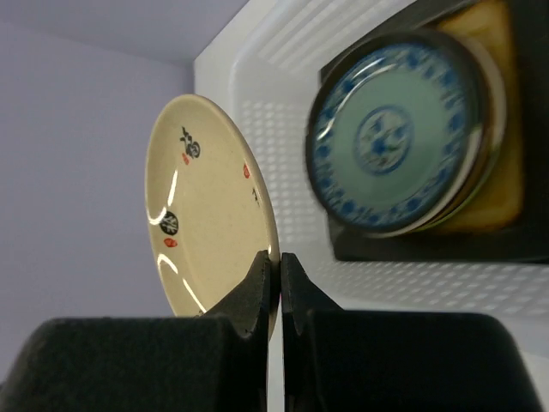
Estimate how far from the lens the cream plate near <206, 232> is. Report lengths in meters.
Roughly 0.213 meters.
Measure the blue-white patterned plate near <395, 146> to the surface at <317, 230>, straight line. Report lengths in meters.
Roughly 0.156 meters.
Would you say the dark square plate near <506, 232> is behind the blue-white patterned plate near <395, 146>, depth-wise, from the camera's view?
Nope.
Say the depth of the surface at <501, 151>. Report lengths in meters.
Roughly 0.210 meters.
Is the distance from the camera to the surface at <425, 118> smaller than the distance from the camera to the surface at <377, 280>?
Yep.
